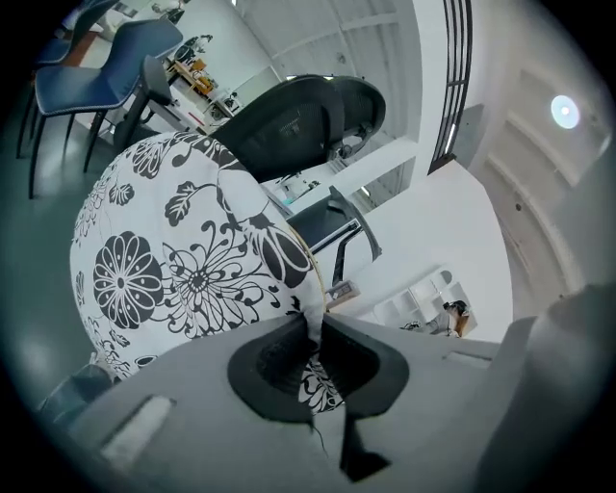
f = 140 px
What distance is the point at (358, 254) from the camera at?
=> 3.4 ft
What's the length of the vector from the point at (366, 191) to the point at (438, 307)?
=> 12.2 ft
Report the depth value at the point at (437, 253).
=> 5.5 ft
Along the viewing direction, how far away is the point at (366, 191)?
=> 13.8 ft
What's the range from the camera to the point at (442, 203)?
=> 6.1 ft
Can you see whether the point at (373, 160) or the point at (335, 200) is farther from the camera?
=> the point at (373, 160)
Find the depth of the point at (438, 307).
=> 4.6 ft
